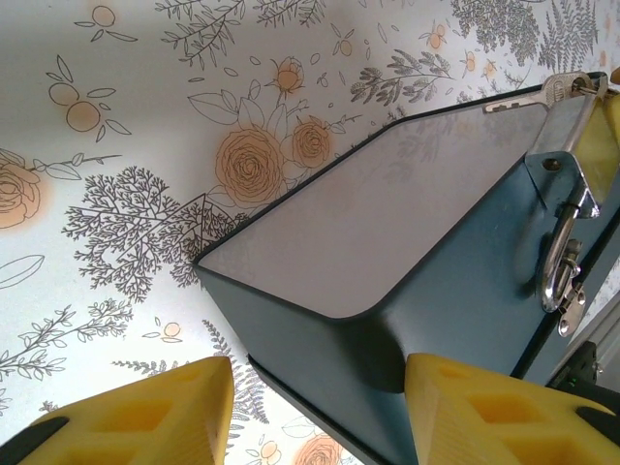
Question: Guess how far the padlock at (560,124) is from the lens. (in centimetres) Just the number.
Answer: 11.5

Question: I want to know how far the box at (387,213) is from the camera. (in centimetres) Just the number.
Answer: 12.7

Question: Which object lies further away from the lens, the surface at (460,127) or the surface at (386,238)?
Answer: surface at (460,127)

